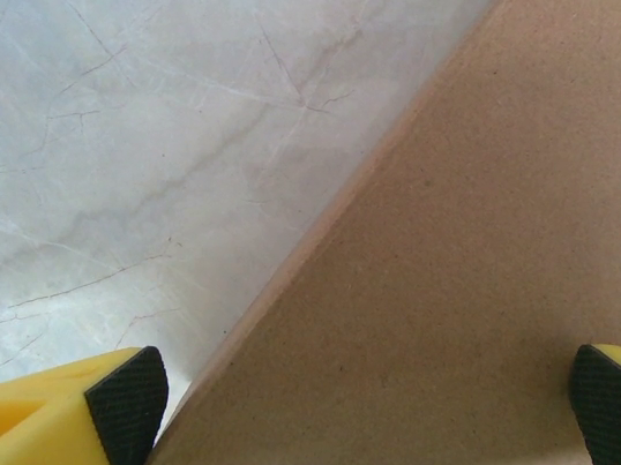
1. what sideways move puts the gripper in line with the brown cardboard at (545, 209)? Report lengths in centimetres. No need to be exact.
3 cm to the right
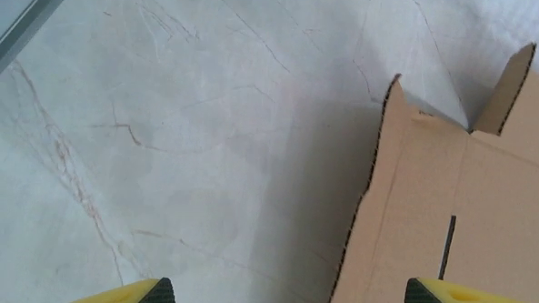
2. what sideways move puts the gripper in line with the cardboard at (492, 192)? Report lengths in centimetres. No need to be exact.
13 cm to the right
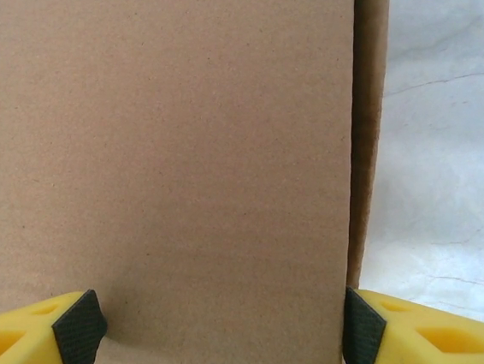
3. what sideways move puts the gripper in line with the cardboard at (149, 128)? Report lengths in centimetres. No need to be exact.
2 cm to the left
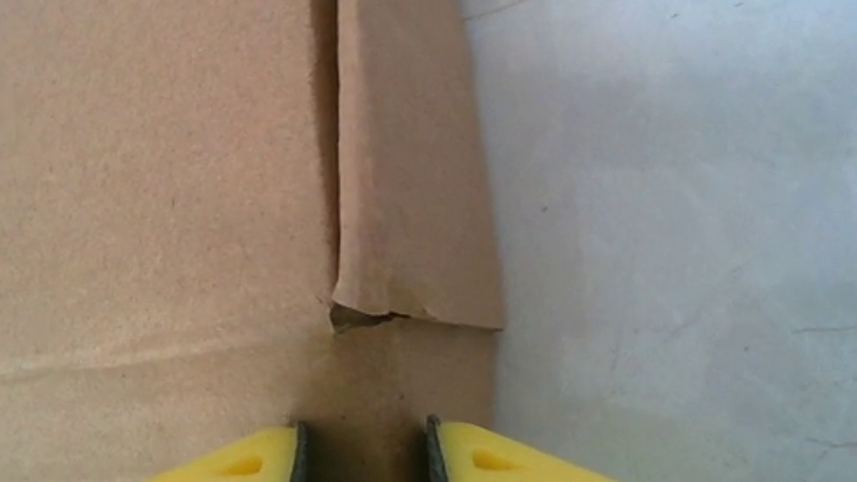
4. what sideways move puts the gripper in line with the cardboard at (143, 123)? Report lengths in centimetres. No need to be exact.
4 cm to the left
